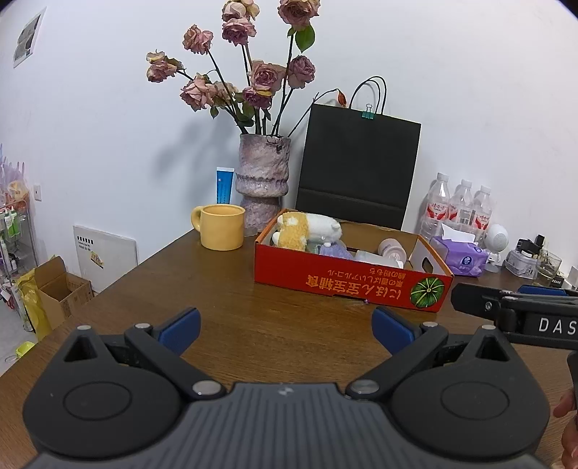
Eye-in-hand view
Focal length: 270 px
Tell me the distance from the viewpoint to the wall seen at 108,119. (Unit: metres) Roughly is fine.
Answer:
The depth is 0.77 metres.
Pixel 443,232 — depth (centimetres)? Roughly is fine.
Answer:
Its depth is about 60 centimetres.
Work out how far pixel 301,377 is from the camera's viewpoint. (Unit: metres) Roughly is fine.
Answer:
I'd estimate 0.27 metres.
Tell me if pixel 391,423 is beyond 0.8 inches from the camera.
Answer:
Yes
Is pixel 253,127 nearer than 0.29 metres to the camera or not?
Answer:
No
